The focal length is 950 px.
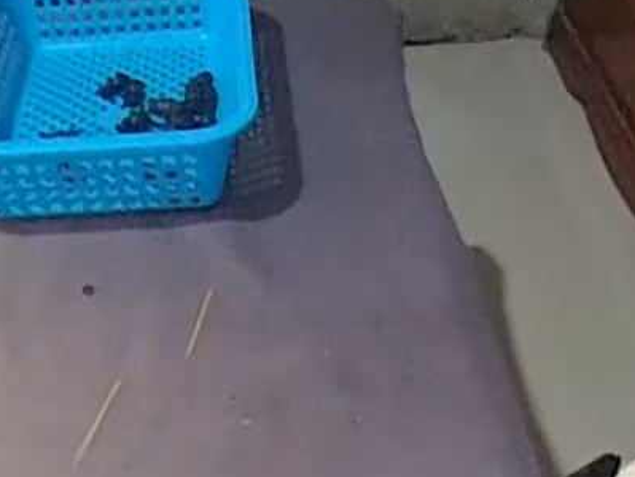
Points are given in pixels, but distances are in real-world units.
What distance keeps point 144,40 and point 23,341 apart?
343 mm

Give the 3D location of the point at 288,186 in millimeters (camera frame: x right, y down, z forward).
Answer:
(-20, -37, 674)

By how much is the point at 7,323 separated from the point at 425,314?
0.830ft

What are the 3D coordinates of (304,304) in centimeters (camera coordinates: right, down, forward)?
(-0.8, 4.0, 58.1)

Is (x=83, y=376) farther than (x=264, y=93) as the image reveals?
No

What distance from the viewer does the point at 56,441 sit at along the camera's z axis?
488mm

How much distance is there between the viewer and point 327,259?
0.619 meters

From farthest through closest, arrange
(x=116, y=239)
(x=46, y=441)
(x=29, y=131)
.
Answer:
1. (x=29, y=131)
2. (x=116, y=239)
3. (x=46, y=441)

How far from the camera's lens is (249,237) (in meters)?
0.633

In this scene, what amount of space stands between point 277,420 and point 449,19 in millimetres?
1415

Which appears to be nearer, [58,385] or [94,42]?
[58,385]

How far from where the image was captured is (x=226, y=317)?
1.848 ft

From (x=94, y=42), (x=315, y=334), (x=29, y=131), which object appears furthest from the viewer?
(x=94, y=42)

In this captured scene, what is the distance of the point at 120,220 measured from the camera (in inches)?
24.95

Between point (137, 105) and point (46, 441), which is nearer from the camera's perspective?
point (46, 441)

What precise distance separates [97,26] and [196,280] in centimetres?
31.9

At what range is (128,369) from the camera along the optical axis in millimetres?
530

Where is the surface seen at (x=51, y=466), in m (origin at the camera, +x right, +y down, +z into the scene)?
(-0.136, 0.117, 0.478)

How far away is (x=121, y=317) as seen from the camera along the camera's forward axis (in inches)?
22.34

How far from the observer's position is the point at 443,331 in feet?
1.884

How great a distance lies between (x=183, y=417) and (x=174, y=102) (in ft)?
1.008

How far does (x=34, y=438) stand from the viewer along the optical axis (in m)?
0.488

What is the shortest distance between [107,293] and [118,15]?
1.068 ft
